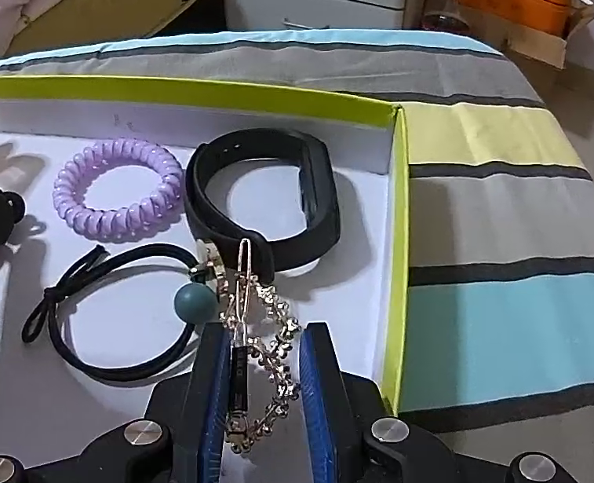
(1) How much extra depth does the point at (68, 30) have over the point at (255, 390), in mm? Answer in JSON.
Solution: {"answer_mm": 527}
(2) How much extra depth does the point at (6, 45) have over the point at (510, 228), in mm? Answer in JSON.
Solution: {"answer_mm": 370}
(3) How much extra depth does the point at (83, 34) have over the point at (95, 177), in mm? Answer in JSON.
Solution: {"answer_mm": 490}
